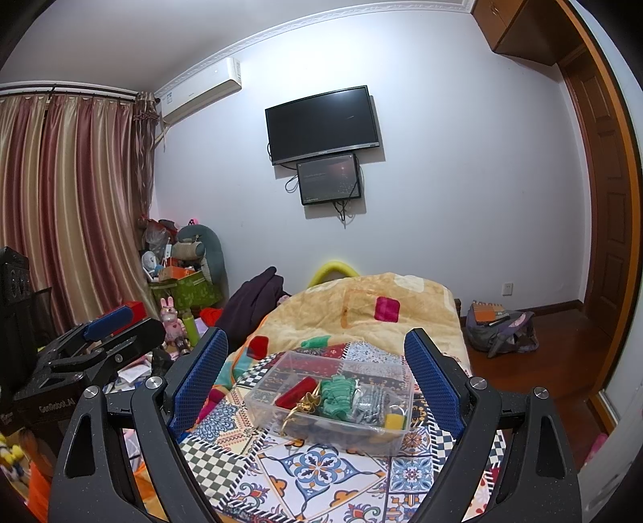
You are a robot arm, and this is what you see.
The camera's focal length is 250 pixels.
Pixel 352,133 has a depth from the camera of 54.2 in.
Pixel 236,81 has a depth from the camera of 57.8 in.
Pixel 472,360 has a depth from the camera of 46.2 in.
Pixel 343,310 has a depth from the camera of 33.6 in.
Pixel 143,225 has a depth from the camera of 73.6 in.
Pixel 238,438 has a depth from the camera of 13.4 in.
